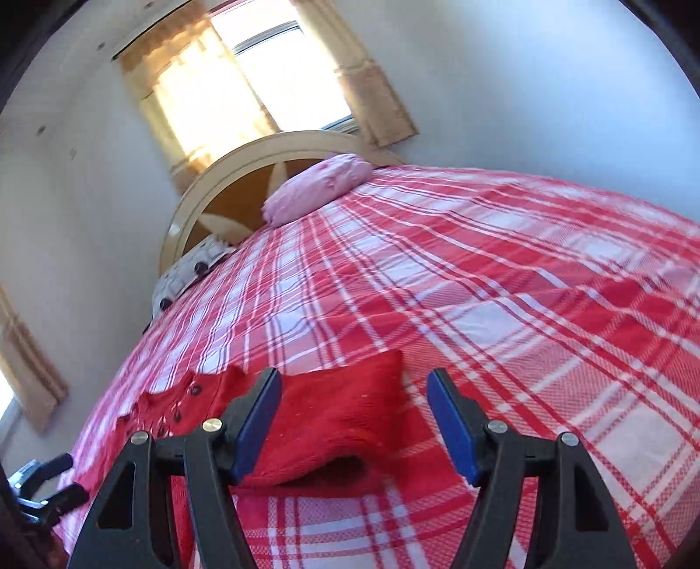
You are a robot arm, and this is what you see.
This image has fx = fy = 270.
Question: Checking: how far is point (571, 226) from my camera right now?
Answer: 23.9 centimeters

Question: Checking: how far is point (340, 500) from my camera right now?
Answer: 13.1 centimeters

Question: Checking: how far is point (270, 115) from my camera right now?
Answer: 132.1 centimeters

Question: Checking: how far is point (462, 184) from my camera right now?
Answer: 54.3 centimeters

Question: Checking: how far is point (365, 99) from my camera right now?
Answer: 129.0 centimeters

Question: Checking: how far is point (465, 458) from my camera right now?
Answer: 6.6 centimeters

